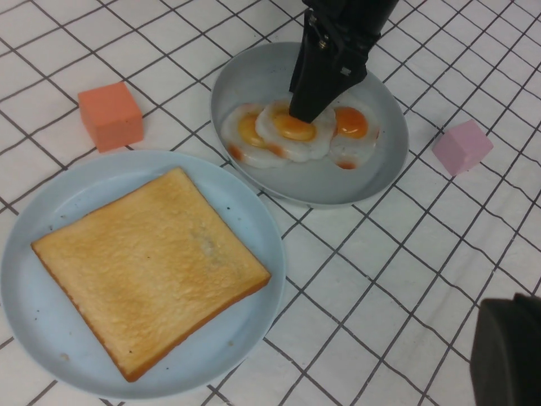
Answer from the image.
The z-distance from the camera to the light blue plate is 337 mm.
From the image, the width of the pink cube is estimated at 48 mm.
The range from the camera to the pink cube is 484 mm.
